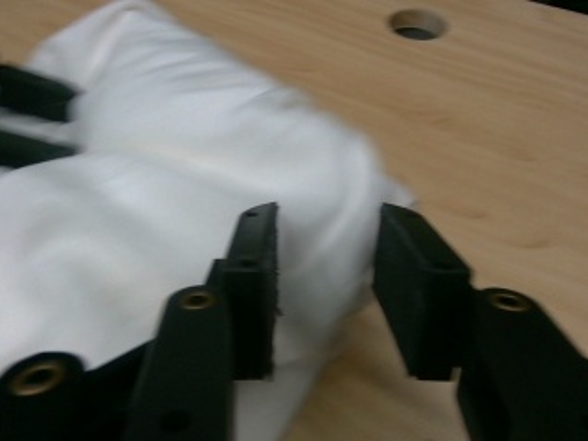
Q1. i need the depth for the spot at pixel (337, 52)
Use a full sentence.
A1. Looking through the camera, the spot at pixel (337, 52) is about 0.317 m away.

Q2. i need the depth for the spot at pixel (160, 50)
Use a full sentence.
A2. Looking through the camera, the spot at pixel (160, 50) is about 0.200 m away.

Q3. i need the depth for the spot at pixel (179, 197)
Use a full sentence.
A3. Looking through the camera, the spot at pixel (179, 197) is about 0.131 m away.

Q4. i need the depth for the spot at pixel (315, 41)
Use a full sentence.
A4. Looking through the camera, the spot at pixel (315, 41) is about 0.327 m away.

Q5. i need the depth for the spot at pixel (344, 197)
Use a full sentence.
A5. Looking through the camera, the spot at pixel (344, 197) is about 0.121 m away.

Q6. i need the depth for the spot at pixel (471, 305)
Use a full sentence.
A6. Looking through the camera, the spot at pixel (471, 305) is about 0.071 m away.

